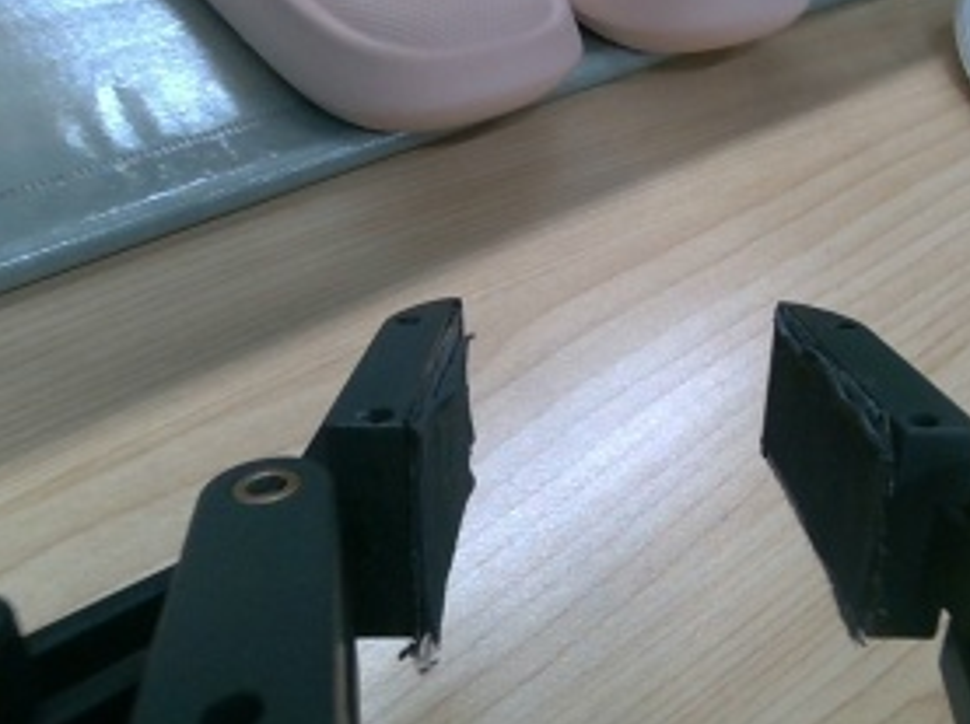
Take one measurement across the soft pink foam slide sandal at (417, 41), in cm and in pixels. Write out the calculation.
Real size ≈ 9.6 cm
Opposite edges: (246, 41), (579, 41)
Size in pixels = 579 − 246 = 333 px
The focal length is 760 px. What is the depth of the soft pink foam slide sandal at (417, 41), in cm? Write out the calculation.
Distance from the camera = focal length × real size / size in pixels = 760 × 9.6 / 333 = 21.9 cm
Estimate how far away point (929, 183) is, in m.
0.269
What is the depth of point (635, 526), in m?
0.177
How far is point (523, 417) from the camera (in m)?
0.187
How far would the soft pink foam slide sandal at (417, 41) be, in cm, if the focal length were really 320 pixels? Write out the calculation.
Distance from the camera = focal length × real size / size in pixels = 320 × 9.6 / 333 = 9.2 cm
